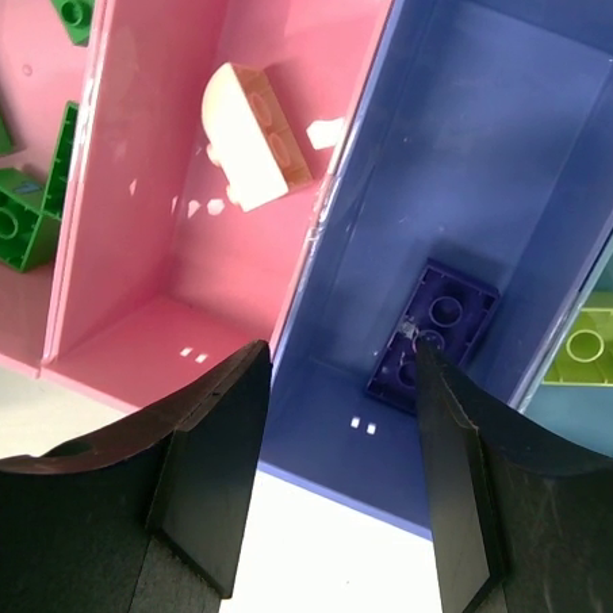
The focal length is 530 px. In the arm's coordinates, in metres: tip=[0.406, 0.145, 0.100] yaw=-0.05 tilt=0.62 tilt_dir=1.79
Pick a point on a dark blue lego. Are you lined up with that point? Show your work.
Dark blue lego: at (449, 310)
Where the gripper would land if it went straight down: (384, 279)
Error right in the picture ≈ 0.028 m
Error up in the picture ≈ -0.010 m
Picture right, in the arm's axes = (cos(yaw), sin(yaw)) = (cos(-0.05), sin(-0.05)) = (0.999, -0.050)
Picture up, in the arm's axes = (-sin(yaw), cos(yaw)) = (0.050, 0.999)
Move = error right * picture right + error up * picture up = 0.028 * (0.999, -0.050) + (-0.010) * (0.050, 0.999) = (0.027, -0.011) m
Goal = tip + move = (0.406, 0.145) + (0.027, -0.011) = (0.433, 0.134) m
Distance to move = sqrt(0.027^2 + (-0.011)^2) = 0.029 m
Lined up (within 0.02 m)? 0.029 >= 0.02, so no
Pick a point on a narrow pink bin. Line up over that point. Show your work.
Narrow pink bin: at (169, 276)
Where the gripper would land if it went straight down: (384, 279)
Error right in the picture ≈ -0.098 m
Error up in the picture ≈ -0.002 m
Picture right, in the arm's axes = (cos(yaw), sin(yaw)) = (cos(-0.05), sin(-0.05)) = (0.999, -0.050)
Picture up, in the arm's axes = (-sin(yaw), cos(yaw)) = (0.050, 0.999)
Move = error right * picture right + error up * picture up = -0.098 * (0.999, -0.050) + (-0.002) * (0.050, 0.999) = (-0.098, 0.003) m
Goal = tip + move = (0.406, 0.145) + (-0.098, 0.003) = (0.308, 0.148) m
Distance to move = sqrt((-0.098)^2 + 0.003^2) = 0.098 m
Lined up to begin with (within 0.02 m)? 0.098 >= 0.02, so no
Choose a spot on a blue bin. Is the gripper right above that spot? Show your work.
Blue bin: at (528, 85)
Where the gripper would land if it went straight down: (384, 279)
Error right in the picture ≈ 0.052 m
Error up in the picture ≈ 0.077 m
Picture right, in the arm's axes = (cos(yaw), sin(yaw)) = (cos(-0.05), sin(-0.05)) = (0.999, -0.050)
Picture up, in the arm's axes = (-sin(yaw), cos(yaw)) = (0.050, 0.999)
Move = error right * picture right + error up * picture up = 0.052 * (0.999, -0.050) + 0.077 * (0.050, 0.999) = (0.056, 0.074) m
Goal = tip + move = (0.406, 0.145) + (0.056, 0.074) = (0.462, 0.219) m
Distance to move = sqrt(0.056^2 + 0.074^2) = 0.093 m
Lined up (within 0.02 m)? 0.093 >= 0.02, so no
